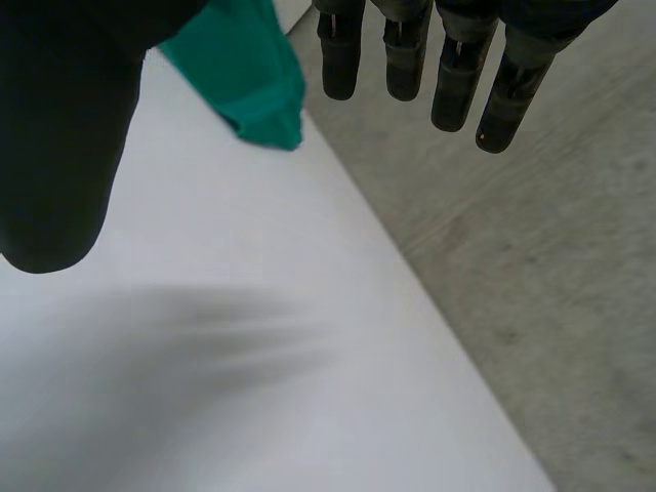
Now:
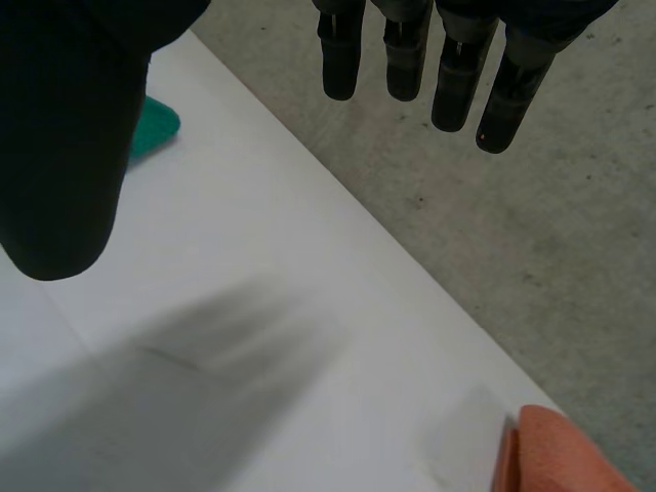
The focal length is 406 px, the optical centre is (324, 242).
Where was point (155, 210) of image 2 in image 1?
[268, 332]
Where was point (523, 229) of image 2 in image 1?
[629, 399]
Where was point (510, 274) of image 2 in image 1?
[607, 446]
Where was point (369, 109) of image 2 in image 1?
[473, 230]
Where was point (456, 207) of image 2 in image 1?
[551, 353]
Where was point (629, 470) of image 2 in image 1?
out of view
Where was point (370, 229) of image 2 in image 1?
[453, 355]
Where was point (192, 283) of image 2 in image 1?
[291, 425]
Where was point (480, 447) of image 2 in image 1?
out of view
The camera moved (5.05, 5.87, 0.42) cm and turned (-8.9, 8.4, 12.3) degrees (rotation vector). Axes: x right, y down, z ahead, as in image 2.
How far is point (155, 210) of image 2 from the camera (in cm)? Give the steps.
Match in image 1: (268, 332)
Lens distortion: small
Without the rotation = (268, 332) rotated by (8.9, -8.4, -12.3) degrees = (222, 286)
Shift in y = 286 − 210 = 76 px
Pixels from centre = 286 − 242 = 44 px
Depth = (focal length × move down − pixels from centre × move ahead) / shift = (406 × 5.87 − 44 × 0.42) / 76 = (2383.22 − 18.48) / 76 = 2364.74 / 76 = 31.1 cm
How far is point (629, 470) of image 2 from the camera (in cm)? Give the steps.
Match in image 1: out of view, so can't triangulate
Depth by eye ≈ 59.2 cm
